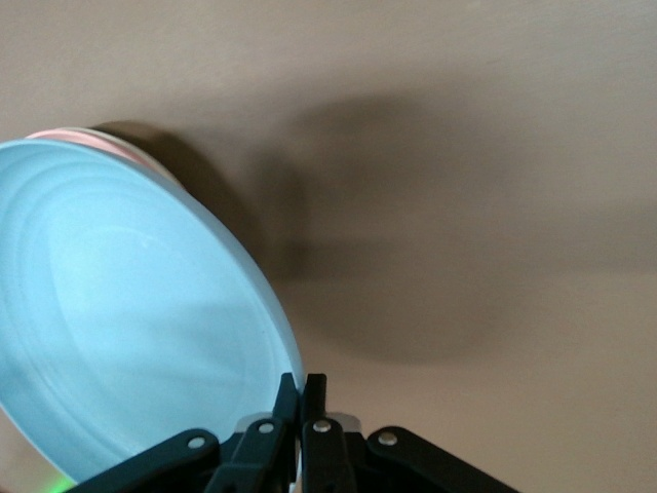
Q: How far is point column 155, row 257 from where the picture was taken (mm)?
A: roughly 157 millimetres
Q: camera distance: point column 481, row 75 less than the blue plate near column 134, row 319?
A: no
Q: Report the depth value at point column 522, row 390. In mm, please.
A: roughly 304 millimetres
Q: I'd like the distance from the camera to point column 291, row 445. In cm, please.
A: roughly 12.5 centimetres
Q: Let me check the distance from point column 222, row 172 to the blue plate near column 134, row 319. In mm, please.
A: roughly 149 millimetres
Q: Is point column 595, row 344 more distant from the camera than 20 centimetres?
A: yes
